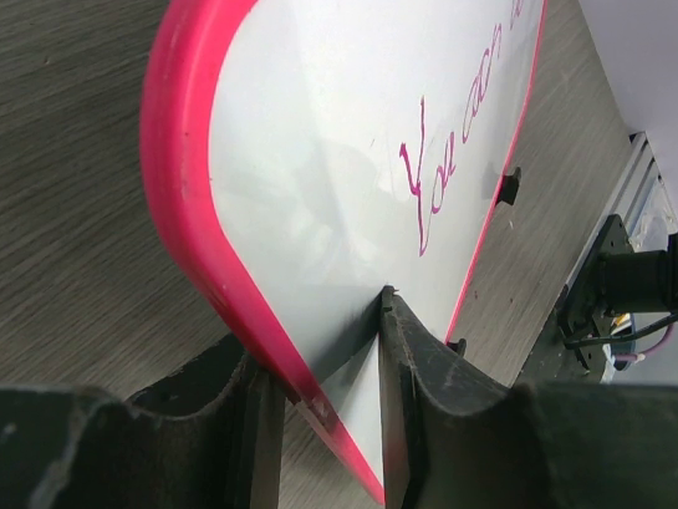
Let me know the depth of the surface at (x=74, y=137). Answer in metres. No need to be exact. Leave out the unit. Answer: 0.20
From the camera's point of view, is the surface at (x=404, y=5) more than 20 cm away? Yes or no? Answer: No
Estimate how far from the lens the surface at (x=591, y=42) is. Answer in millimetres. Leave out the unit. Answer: 619
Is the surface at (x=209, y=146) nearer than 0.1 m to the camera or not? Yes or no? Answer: Yes
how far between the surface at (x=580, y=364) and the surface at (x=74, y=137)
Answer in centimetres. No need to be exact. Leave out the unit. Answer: 47
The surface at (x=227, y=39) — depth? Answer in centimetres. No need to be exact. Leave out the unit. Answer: 6
